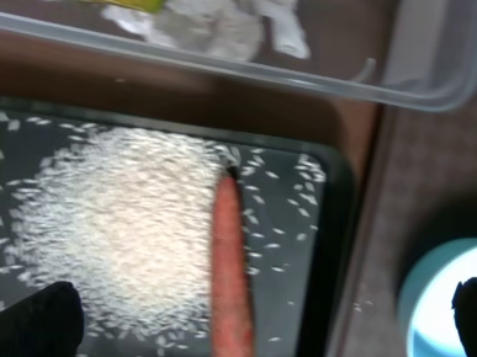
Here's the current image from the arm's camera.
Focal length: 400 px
<question>Looking at this frame, how far are the fingertips from the carrot? Roughly is fine.</question>
<answer>6 inches</answer>
